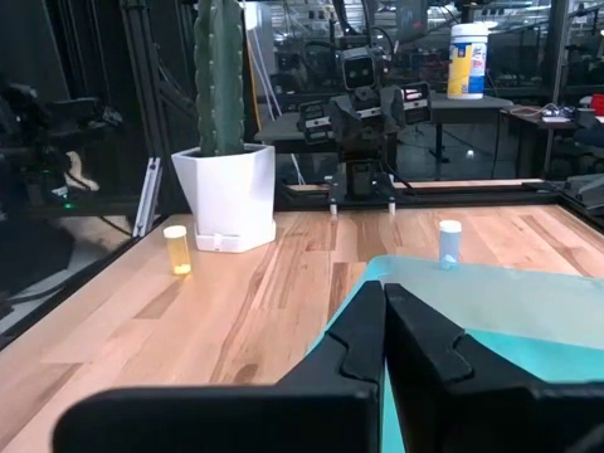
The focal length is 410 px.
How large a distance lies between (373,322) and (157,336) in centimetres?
38.6

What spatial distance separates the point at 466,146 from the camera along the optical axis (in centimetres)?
316.5

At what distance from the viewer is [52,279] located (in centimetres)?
56.0

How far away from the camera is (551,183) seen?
2.471ft

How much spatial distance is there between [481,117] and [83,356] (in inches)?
42.58

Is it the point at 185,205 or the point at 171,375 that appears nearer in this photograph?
the point at 171,375

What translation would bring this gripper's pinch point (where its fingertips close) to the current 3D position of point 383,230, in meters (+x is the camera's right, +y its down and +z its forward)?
(0.105, -0.012, 0.527)

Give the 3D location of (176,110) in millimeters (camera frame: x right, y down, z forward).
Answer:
(-202, -190, 699)

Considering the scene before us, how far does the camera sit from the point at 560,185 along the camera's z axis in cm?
73.6

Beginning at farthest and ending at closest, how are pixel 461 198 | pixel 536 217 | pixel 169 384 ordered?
pixel 461 198 → pixel 536 217 → pixel 169 384

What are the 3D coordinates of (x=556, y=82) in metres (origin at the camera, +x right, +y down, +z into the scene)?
(2.062, -1.171, 3.114)

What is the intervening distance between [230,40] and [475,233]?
0.438m

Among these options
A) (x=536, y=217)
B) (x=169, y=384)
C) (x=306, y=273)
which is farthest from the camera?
(x=536, y=217)

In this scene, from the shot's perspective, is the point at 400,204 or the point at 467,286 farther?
the point at 400,204

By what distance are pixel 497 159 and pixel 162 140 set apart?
270.0 cm

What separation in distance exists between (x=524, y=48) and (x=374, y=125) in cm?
342.7

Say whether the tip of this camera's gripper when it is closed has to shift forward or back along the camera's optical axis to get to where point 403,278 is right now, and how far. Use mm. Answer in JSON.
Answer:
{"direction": "forward", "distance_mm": 289}

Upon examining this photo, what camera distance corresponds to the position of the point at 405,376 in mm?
79

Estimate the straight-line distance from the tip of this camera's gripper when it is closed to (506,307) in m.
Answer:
0.310

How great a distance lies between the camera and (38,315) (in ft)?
1.581

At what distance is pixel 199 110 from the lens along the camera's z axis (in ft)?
1.886

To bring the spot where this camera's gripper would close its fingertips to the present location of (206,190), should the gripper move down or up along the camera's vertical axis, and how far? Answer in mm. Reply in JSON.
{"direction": "up", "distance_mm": 67}

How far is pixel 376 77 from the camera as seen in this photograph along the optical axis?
55.9cm

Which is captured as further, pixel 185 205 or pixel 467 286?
pixel 185 205

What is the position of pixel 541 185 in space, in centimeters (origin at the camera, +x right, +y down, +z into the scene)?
(45.8, -7.9, 73.9)

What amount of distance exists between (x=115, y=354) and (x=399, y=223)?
0.438m

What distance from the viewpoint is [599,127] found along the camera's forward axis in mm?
1918
